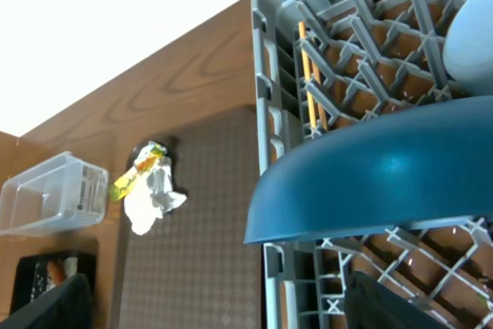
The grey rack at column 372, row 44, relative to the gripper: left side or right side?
Should be right.
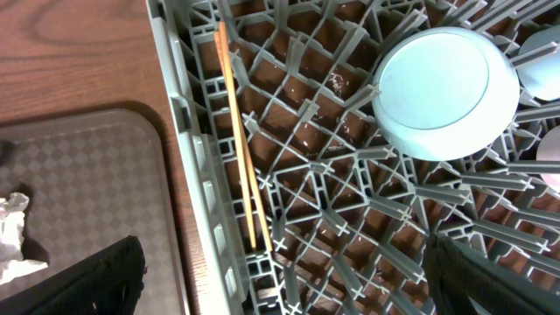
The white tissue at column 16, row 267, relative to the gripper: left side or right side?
Should be left.
